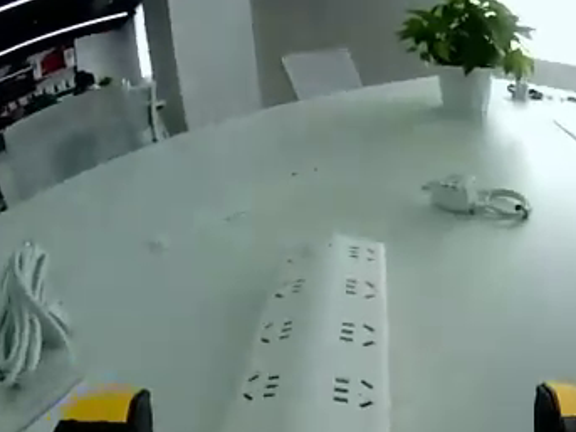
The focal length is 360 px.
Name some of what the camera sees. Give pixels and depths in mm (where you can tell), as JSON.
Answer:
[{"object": "white power strip", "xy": [311, 355], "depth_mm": 198}, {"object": "white charger", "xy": [454, 194], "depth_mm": 373}, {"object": "coiled white cable", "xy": [19, 313]}, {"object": "potted plant", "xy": [464, 34], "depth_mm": 685}, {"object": "white desk", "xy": [487, 313], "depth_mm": 237}]

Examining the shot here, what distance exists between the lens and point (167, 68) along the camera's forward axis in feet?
8.29

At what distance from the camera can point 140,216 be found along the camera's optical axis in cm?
50.4

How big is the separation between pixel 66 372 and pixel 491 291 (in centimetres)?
37.0

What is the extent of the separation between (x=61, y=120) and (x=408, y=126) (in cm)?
102.7

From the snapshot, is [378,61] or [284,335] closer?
[284,335]

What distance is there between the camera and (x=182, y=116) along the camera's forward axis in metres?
2.62

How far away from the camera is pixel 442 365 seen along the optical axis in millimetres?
206

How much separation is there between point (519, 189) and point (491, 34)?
1.599 feet

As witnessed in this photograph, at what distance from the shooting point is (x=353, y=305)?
0.775ft

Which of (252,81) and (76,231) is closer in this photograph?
(76,231)

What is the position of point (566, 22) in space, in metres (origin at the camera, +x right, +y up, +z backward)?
(1.561, 1.163, -1.353)

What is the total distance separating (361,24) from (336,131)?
2.19 m

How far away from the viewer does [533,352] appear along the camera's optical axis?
0.19 metres

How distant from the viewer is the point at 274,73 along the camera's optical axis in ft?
10.96

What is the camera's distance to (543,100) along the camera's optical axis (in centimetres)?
98.5

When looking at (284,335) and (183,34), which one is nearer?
(284,335)

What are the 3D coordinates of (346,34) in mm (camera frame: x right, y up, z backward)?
(437, 1476, -2590)
